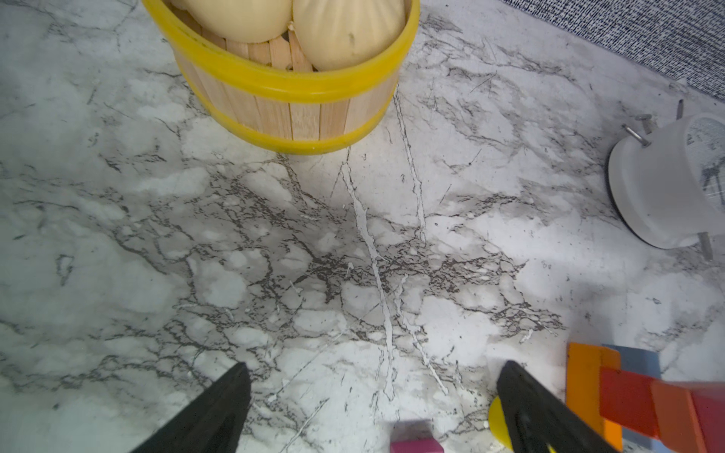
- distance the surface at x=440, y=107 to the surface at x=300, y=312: 20 centimeters
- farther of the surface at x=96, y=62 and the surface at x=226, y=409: the surface at x=96, y=62
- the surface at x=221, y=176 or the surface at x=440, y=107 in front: the surface at x=221, y=176
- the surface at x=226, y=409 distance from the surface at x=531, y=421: 9 centimeters
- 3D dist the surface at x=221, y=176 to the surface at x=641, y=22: 51 centimeters
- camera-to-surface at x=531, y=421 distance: 7 centimeters
